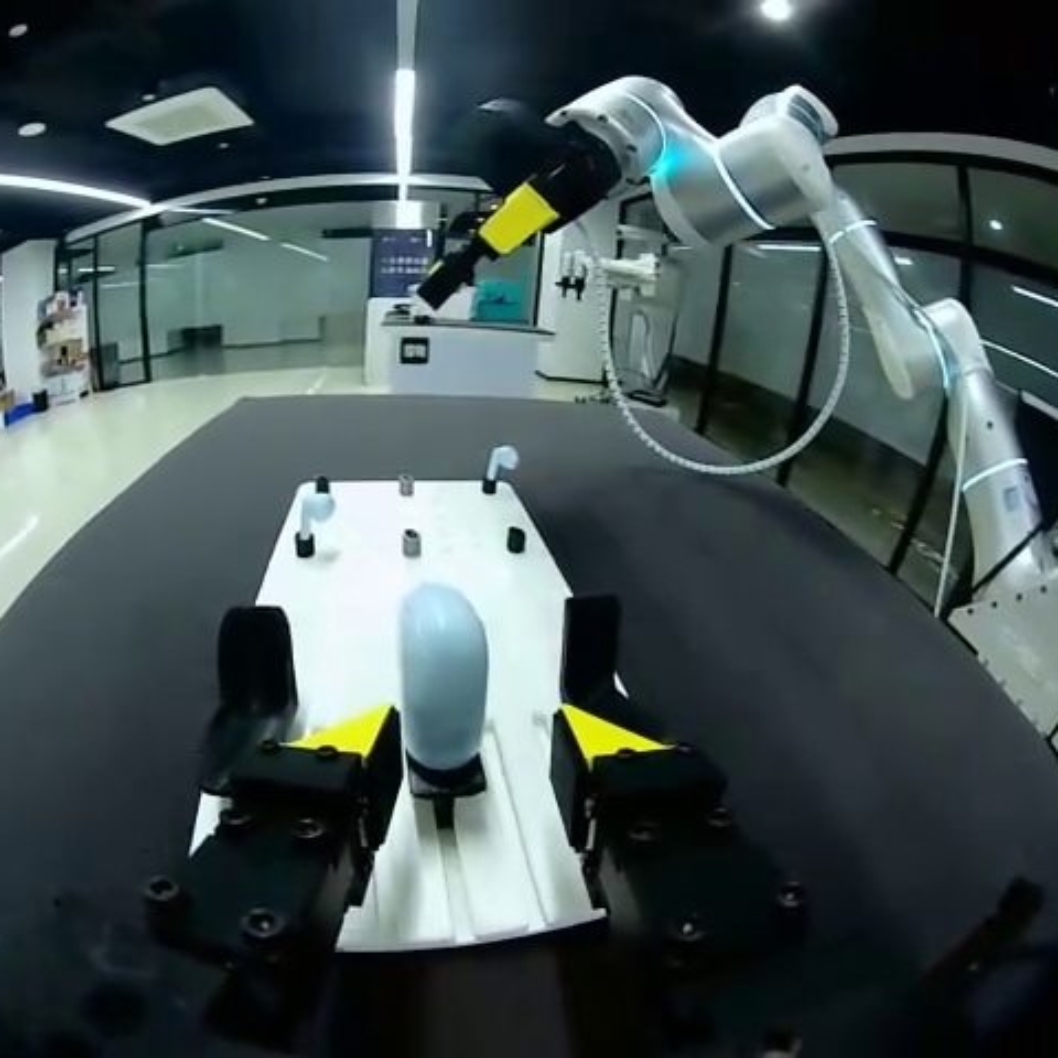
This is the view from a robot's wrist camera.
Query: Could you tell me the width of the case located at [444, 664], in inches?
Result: 0.8
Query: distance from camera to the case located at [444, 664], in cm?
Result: 10.3
